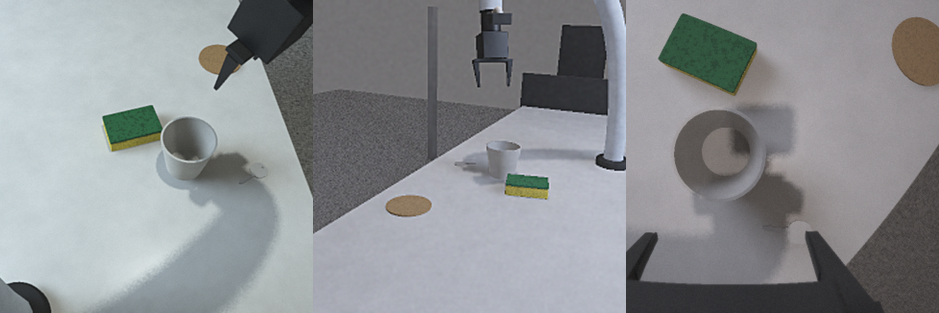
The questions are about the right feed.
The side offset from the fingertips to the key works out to 2.3 inches to the right.
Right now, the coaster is 13.4 inches from the gripper tips.
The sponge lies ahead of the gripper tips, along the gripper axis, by 8.3 inches.
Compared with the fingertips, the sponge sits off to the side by 1.3 inches to the left.
